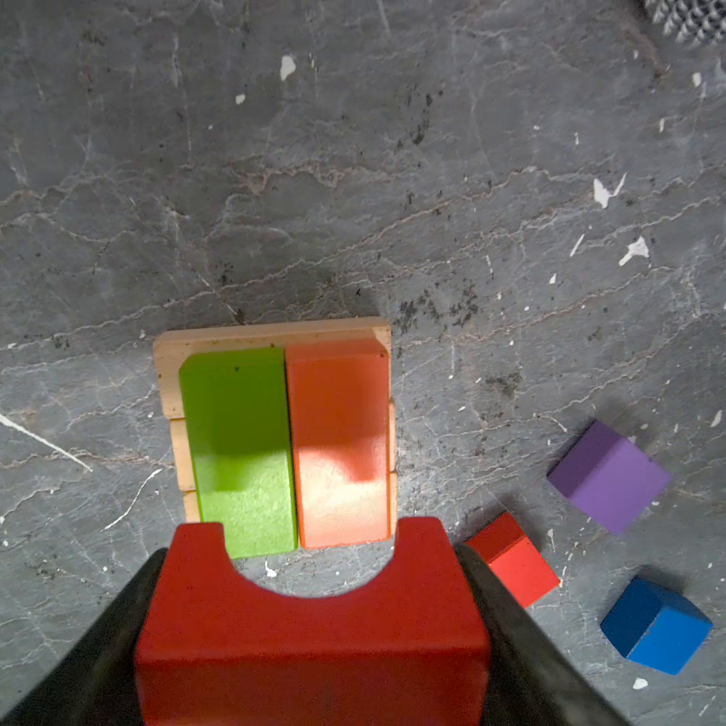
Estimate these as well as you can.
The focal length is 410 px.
1. Compared with the spot now at the image centre, does the orange-red block seen at (504, 548) slip out of the picture earlier or later when the camera turns left?
Earlier
2. Would a leftward swipe starting at the orange-red block seen at (504, 548), as seen by the camera, head toward the red arch block seen at (379, 654)?
Yes
3. If a gradient fades the image to black at its top edge, which of the green block seen at (234, 394) or the orange-red block seen at (504, 548) would be dimmed more?
The green block
4. If the photo were cut along a vertical line running between the red arch block seen at (379, 654) and the green block seen at (234, 394), which piece would hold the green block seen at (234, 394), the right or left one?
Left
